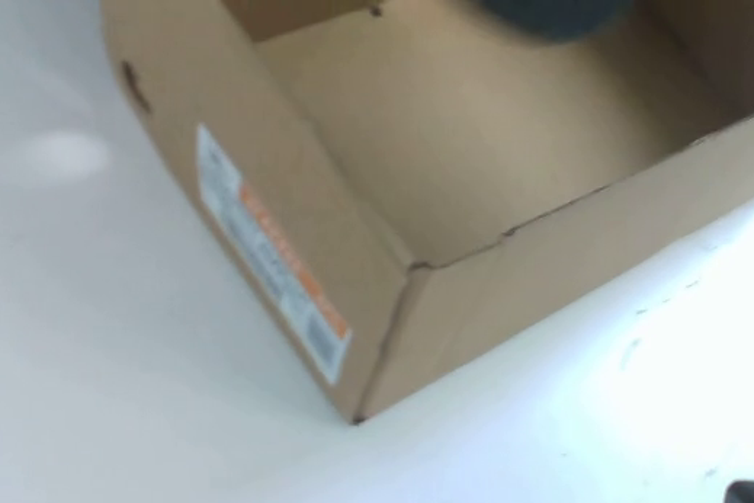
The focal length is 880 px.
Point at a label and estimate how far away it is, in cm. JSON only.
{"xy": [269, 260], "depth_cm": 35.1}
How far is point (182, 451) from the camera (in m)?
0.36
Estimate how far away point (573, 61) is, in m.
0.52
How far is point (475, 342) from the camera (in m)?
0.38
